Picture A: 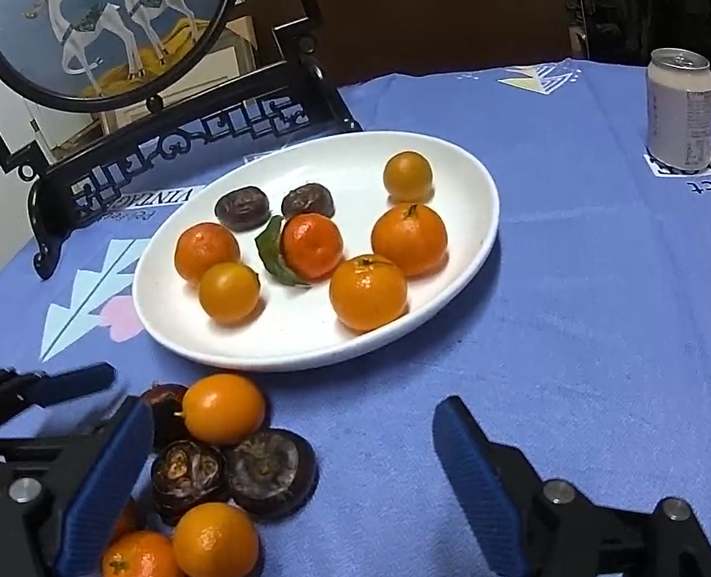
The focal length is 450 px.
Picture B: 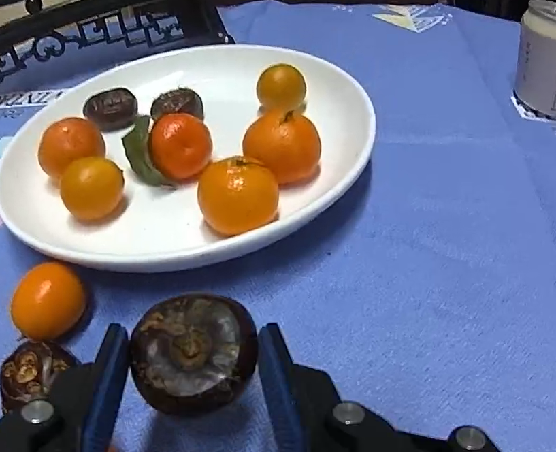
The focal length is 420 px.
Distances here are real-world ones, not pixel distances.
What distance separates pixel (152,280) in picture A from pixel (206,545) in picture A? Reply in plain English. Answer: Straight-line distance, pixel (152,280) in picture A to pixel (206,545) in picture A: 20.3cm.
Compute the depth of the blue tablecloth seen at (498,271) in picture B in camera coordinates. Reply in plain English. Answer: From the lens, the blue tablecloth seen at (498,271) in picture B is about 20.0cm away.
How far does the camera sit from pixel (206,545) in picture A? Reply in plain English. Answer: Pixel (206,545) in picture A sits 14.8cm from the camera.
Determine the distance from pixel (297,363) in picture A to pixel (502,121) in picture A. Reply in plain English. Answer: Between pixel (297,363) in picture A and pixel (502,121) in picture A, the distance is 33.8cm.
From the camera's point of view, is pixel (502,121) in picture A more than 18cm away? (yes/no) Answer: yes
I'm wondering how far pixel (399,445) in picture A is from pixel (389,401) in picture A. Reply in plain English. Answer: The distance from pixel (389,401) in picture A to pixel (399,445) in picture A is 2.6cm.
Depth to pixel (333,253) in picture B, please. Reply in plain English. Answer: Seen from the camera, pixel (333,253) in picture B lies at a depth of 21.7cm.
